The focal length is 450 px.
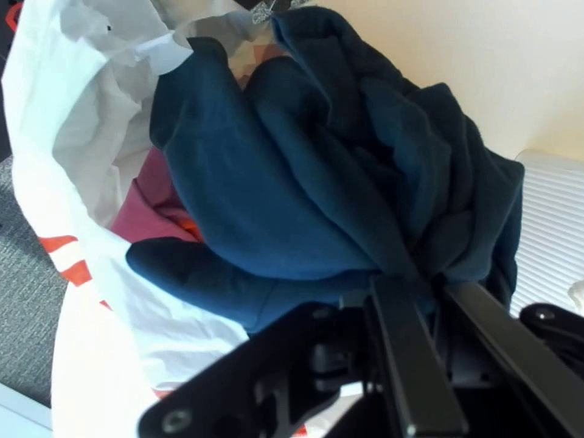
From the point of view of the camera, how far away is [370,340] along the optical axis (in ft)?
0.33

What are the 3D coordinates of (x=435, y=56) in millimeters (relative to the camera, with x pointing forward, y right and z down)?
(462, 151, -171)

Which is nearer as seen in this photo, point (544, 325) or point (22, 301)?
point (544, 325)

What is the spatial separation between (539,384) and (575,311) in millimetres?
355

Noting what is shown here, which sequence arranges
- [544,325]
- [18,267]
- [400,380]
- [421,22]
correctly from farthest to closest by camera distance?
1. [18,267]
2. [421,22]
3. [544,325]
4. [400,380]

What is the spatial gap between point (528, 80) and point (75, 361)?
57.3 cm

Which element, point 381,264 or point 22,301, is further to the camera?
point 22,301

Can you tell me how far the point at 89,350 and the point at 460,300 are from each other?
0.43 metres

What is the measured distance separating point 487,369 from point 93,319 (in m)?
0.43

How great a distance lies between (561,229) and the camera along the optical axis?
433 mm

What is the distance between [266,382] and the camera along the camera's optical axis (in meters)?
0.10

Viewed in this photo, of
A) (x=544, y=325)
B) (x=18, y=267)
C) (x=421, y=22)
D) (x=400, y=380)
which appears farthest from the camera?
(x=18, y=267)

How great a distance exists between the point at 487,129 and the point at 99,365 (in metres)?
0.49

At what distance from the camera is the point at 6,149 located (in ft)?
1.35

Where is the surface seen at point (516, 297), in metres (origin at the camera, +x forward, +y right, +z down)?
(0.479, 0.249, 0.087)

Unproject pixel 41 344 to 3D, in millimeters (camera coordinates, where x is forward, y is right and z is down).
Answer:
(1240, -669, 337)

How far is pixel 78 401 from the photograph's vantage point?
47.7 centimetres

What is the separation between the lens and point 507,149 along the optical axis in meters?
0.51

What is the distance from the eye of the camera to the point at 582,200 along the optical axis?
1.356 ft

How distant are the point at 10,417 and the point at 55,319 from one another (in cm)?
32.0

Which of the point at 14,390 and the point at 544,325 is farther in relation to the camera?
the point at 14,390

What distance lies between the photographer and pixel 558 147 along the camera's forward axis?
20.33 inches

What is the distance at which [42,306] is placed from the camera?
1210 millimetres
